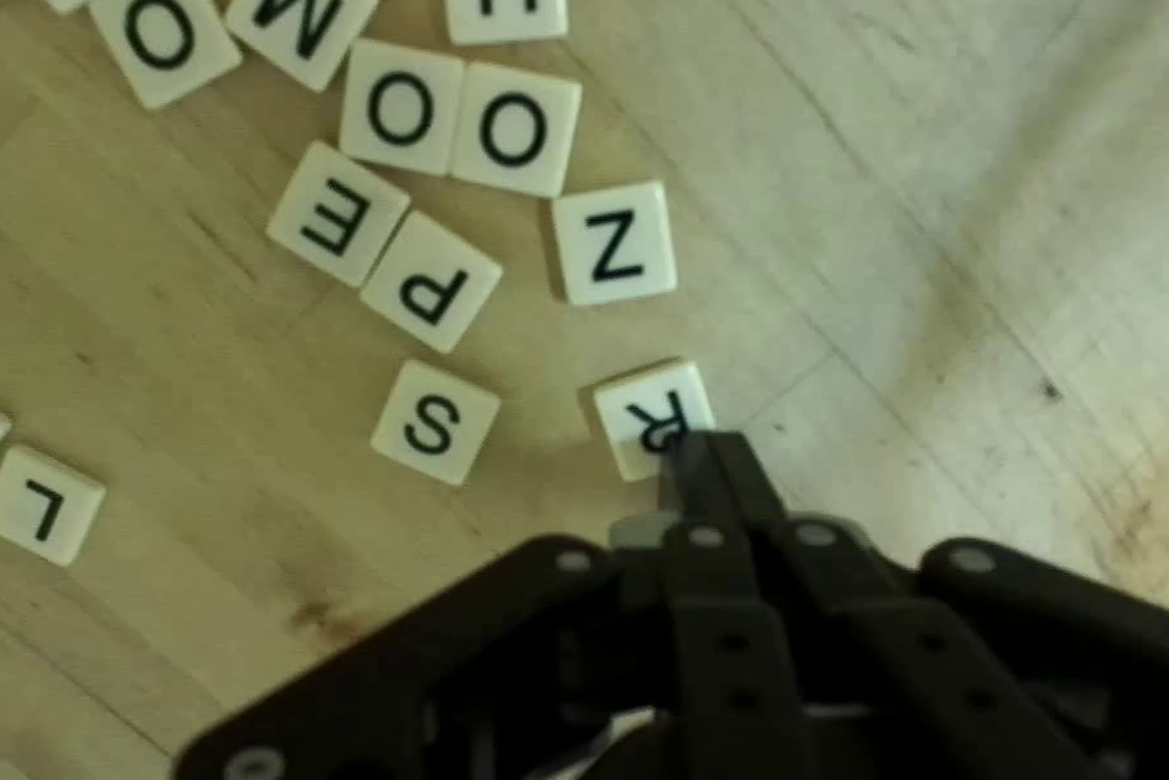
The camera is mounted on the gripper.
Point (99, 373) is 0 millimeters above the work surface.
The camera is 164 millimeters above the work surface.
